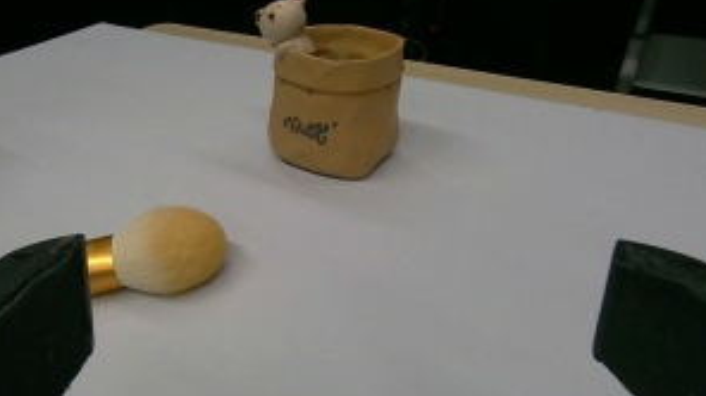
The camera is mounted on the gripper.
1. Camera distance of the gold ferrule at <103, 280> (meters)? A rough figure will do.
0.25 meters.
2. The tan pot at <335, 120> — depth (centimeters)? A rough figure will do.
30 centimeters or so.
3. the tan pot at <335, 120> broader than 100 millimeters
no
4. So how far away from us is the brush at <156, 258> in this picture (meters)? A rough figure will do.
I'd estimate 0.24 meters.
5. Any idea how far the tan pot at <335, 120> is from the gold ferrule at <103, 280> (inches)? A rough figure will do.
Roughly 6 inches in a straight line.
